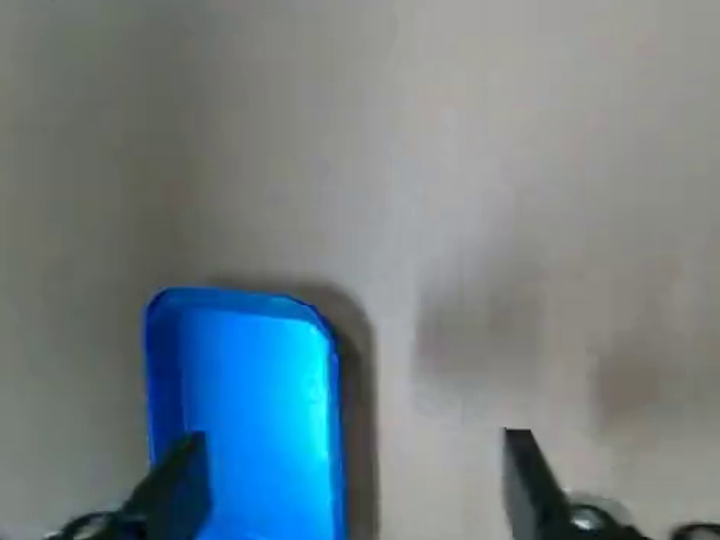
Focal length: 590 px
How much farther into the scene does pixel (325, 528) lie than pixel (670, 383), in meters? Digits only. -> 0.061
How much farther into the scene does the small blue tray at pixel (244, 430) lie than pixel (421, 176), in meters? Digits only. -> 0.047
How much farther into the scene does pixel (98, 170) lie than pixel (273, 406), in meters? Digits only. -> 0.034
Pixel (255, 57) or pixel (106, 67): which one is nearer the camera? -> pixel (255, 57)
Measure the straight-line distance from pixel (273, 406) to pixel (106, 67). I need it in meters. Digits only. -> 0.154
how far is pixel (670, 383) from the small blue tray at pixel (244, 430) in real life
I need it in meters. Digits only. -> 0.149
